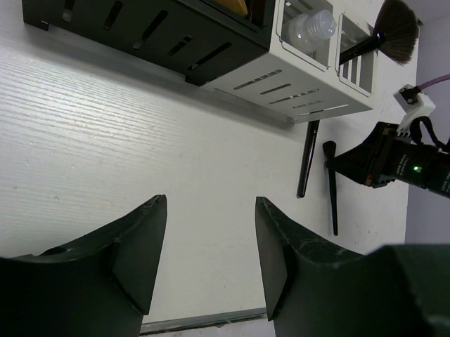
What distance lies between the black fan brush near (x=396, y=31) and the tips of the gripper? Roughly 34.7 cm
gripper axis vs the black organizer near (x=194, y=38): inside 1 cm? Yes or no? No
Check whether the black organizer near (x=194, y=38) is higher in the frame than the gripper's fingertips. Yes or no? Yes
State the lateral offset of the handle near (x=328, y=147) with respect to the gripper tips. 20.0 cm right
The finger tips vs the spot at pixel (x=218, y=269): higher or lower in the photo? Higher
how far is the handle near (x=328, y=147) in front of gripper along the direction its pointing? Roughly 26.8 cm
